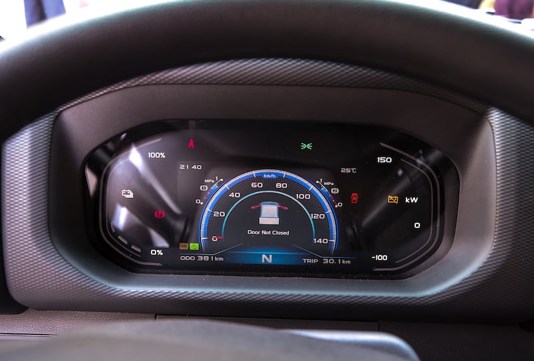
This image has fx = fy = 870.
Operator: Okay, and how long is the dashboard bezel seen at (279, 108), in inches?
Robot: 13.4
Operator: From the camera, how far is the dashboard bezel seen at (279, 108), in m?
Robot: 0.664
